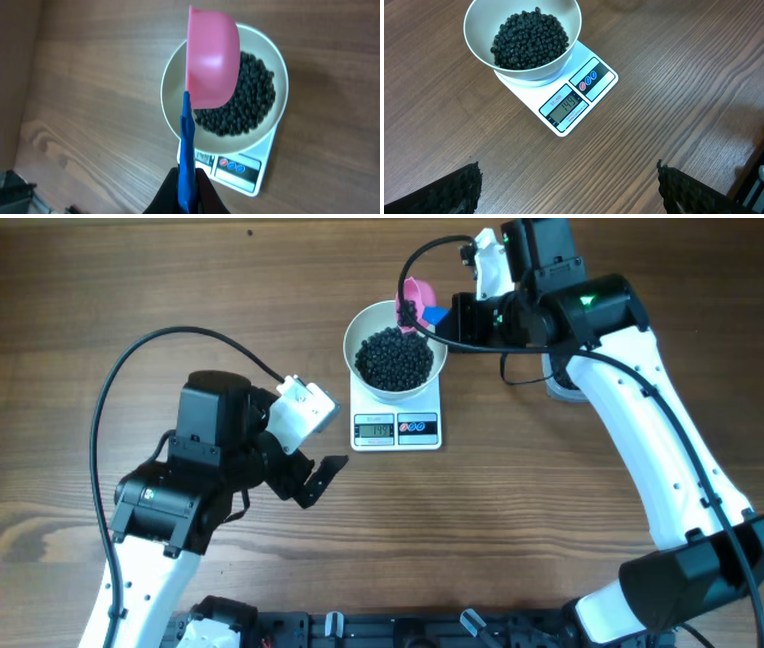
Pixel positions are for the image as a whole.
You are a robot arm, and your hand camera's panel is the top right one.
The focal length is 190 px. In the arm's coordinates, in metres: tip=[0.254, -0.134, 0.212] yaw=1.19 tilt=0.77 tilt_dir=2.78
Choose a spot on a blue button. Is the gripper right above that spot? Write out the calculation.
Blue button: pixel (589, 79)
Spot straight below the gripper: (575, 171)
Gap right in the picture ≈ 0.024 m
Gap up in the picture ≈ 0.153 m
Picture right, in the arm's axes = (cos(yaw), sin(yaw)) = (cos(1.19), sin(1.19)) = (0.372, 0.928)
Picture up, in the arm's axes = (-sin(yaw), cos(yaw)) = (-0.928, 0.372)
Move = gap right × picture right + gap up × picture up = 0.024 × (0.372, 0.928) + 0.153 × (-0.928, 0.372) = (-0.133, 0.079) m
Goal = tip + move = (0.254, -0.134) + (-0.133, 0.079) = (0.121, -0.055) m
Distance to move = √((-0.133)² + 0.079²) = 0.155 m
Lined up (within 0.02 m)? 0.155 ≥ 0.02, so no
